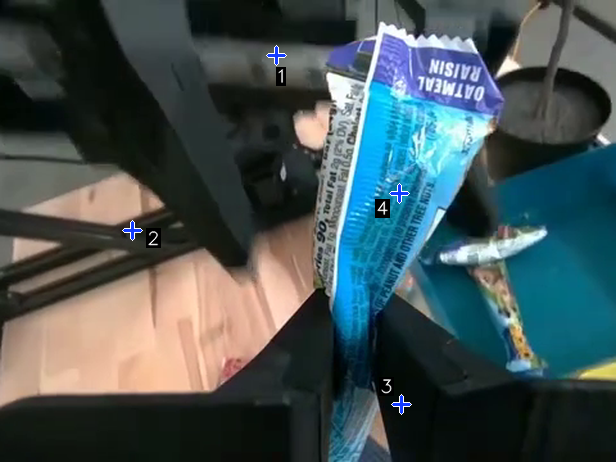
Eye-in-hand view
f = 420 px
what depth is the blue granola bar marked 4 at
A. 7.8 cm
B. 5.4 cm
A

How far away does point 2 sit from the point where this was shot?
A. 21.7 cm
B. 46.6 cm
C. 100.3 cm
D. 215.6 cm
B

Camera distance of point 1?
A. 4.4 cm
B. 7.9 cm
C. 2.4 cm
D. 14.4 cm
D

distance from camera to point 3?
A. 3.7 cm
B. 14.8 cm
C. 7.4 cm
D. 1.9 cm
C

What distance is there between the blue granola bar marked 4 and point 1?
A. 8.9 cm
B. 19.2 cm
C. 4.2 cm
A

